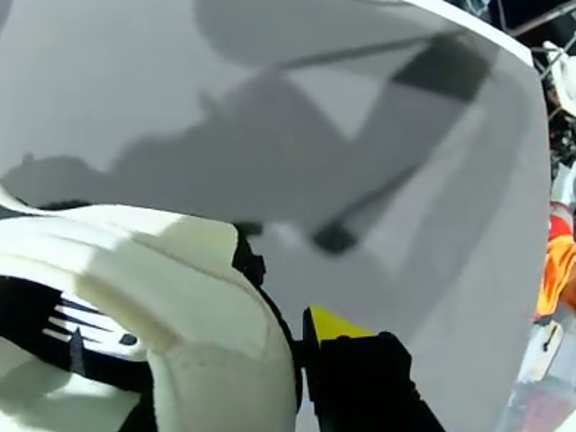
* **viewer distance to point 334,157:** 32.0cm
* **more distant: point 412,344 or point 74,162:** point 412,344
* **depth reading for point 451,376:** 38.3cm
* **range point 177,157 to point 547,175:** 60.4cm
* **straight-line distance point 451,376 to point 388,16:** 52.6cm
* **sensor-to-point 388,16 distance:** 33.2cm
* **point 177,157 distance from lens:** 28.3cm
